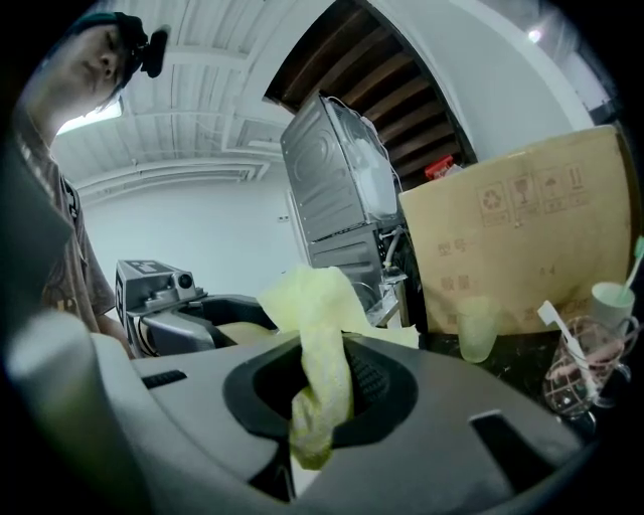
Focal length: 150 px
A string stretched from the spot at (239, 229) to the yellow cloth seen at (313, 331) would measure 2.33 m.
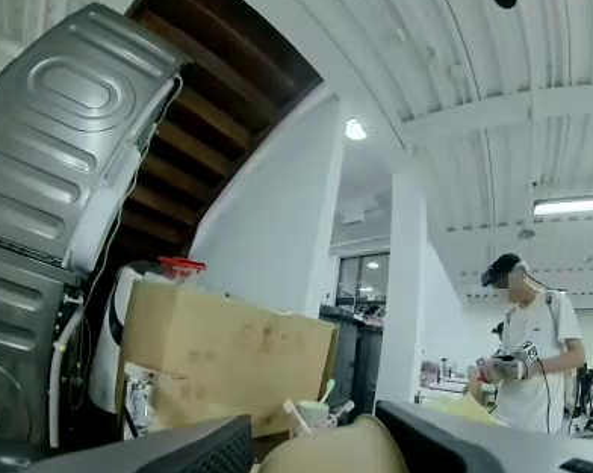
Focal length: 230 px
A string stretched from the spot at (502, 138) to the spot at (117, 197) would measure 2.59 m.
